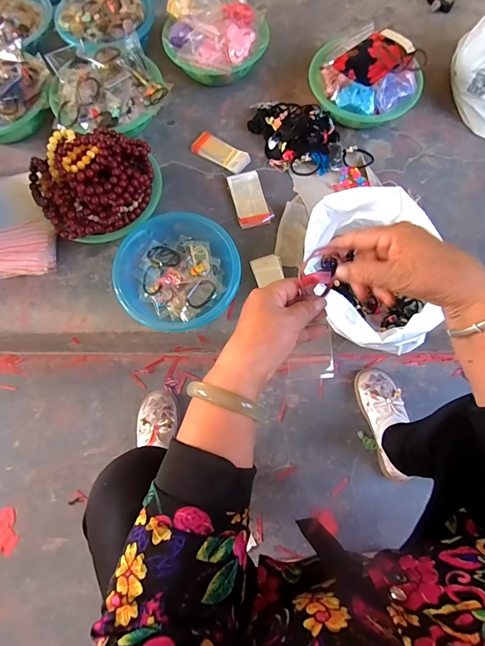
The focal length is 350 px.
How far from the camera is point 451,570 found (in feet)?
0.848

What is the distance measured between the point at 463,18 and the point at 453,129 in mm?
391

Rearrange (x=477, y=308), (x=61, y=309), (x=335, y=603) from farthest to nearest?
(x=61, y=309)
(x=477, y=308)
(x=335, y=603)

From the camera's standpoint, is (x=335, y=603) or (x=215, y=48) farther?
(x=215, y=48)

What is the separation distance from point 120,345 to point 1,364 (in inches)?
13.21

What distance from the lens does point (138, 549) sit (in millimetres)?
261

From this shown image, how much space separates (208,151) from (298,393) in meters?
0.591

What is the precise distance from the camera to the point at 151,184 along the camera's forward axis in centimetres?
68.1

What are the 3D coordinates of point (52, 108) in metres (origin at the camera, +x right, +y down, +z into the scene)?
(-0.406, -0.459, 0.743)

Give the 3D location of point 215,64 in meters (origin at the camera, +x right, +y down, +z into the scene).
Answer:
(-0.059, -0.573, 0.770)

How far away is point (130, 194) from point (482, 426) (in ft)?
2.046

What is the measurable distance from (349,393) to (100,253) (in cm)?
63.7

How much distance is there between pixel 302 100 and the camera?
83.0cm

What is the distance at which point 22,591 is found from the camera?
718 millimetres

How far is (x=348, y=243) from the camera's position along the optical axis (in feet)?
1.093

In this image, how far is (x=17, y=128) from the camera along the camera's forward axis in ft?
2.482

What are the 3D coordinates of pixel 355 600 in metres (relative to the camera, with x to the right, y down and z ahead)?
(0.083, 0.203, 0.254)

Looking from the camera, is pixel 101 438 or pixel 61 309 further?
pixel 101 438

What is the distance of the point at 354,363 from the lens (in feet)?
2.731

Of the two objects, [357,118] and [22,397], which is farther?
[22,397]

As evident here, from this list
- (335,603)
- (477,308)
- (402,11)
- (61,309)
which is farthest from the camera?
(402,11)

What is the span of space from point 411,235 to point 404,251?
0.052 ft

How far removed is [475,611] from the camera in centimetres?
22.3
